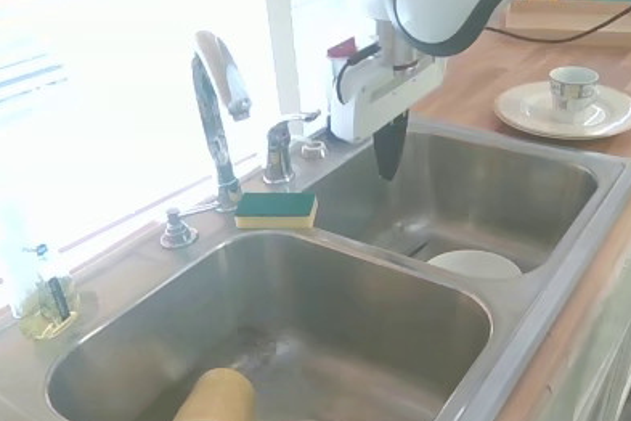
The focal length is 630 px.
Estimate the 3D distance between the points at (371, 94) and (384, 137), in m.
0.089
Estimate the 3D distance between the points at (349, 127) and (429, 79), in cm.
15.9
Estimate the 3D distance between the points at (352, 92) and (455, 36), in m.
0.153
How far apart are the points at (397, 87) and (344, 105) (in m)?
0.085
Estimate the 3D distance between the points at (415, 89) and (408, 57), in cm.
8.1
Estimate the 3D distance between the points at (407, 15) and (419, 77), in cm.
21.7
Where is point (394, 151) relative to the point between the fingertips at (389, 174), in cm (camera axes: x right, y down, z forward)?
0.6, -2.5, -3.5
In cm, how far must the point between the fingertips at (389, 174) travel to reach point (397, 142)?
5.3
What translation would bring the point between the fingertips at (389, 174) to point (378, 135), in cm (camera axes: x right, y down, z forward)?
-1.4, -4.2, -5.2
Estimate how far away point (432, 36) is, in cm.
55.8
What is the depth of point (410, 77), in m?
0.752
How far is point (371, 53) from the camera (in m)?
0.686
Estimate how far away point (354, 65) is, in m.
0.667
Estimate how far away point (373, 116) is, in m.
0.714
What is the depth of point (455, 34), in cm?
55.4
